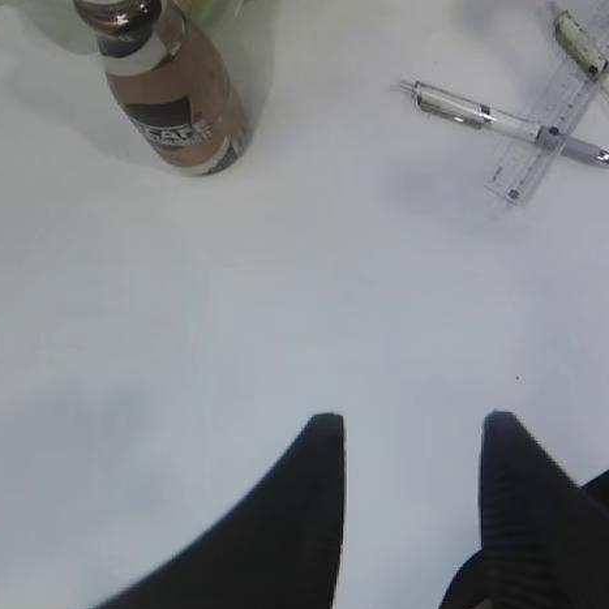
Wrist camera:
Could you tell me how far to the left or right the ruler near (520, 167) is from the fingers, in meters?
Answer:
Right: 0.071 m
What is the projected distance from the fingertips to the ruler along the approach direction, in meters?
Answer:
0.306 m
